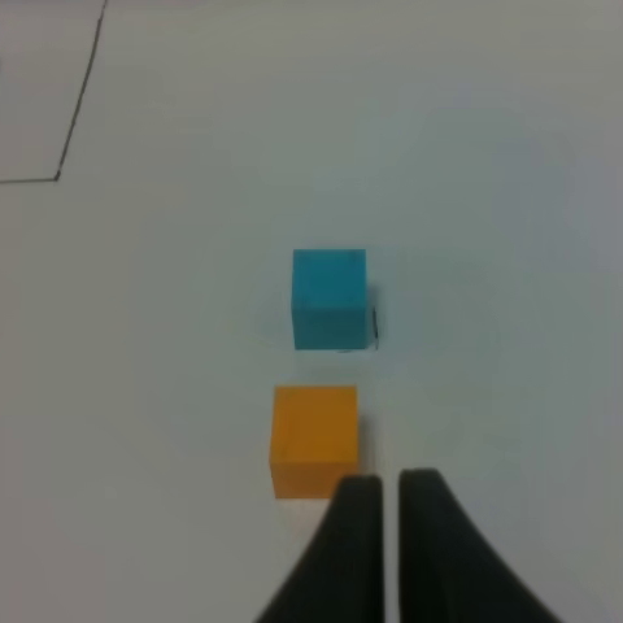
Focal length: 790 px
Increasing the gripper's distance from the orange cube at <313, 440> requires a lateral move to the right.
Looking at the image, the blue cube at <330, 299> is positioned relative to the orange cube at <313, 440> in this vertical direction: up.
